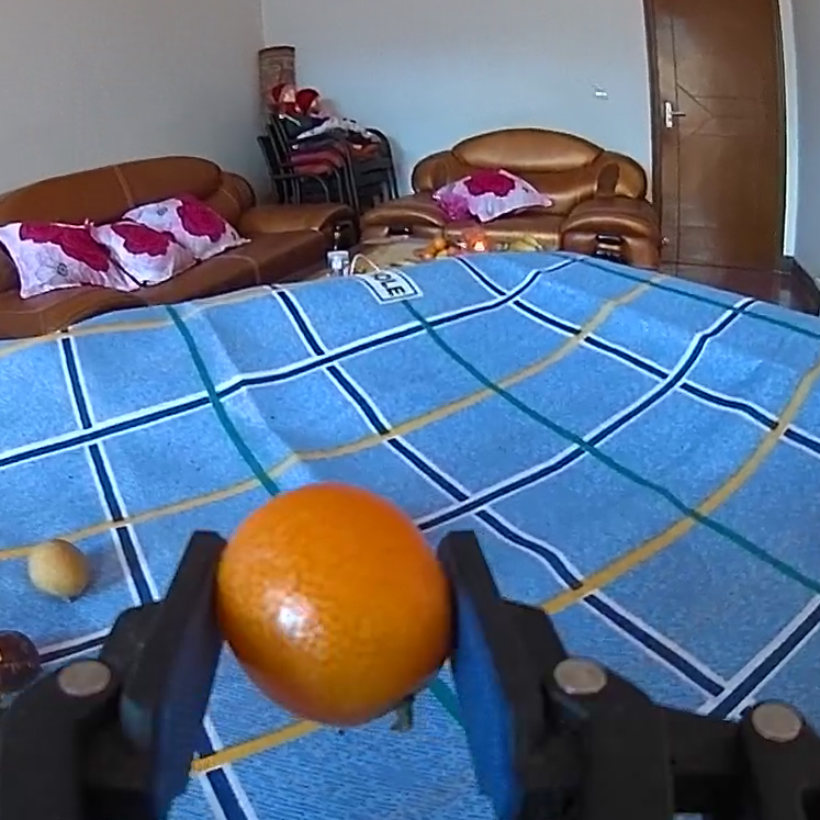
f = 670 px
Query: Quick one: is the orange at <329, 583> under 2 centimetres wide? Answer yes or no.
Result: No.
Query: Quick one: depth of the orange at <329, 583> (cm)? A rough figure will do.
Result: 9 centimetres.
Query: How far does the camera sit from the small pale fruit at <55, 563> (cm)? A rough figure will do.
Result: 26 centimetres.
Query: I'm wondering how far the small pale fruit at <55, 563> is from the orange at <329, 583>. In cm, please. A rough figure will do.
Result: 21 centimetres.
